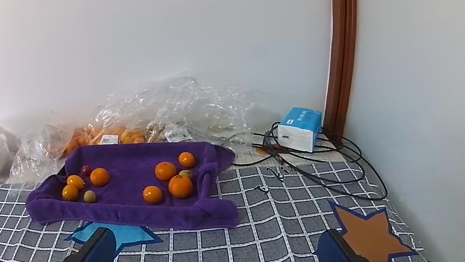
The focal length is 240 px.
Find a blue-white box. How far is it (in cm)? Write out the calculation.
Position in the image: (299, 129)
Endpoints: (279, 123), (318, 133)
Span in the image = sqrt((318 - 279)^2 + (133 - 123)^2) = 40 px
Real span ≈ 9.5 cm
Distance = focal length * real span / span in the image = 240 * 9.5 / 40 = 57.0 cm
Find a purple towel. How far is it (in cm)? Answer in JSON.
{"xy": [129, 164], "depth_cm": 51.3}
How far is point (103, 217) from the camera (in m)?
0.365
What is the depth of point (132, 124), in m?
0.598
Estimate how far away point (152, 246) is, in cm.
33.8
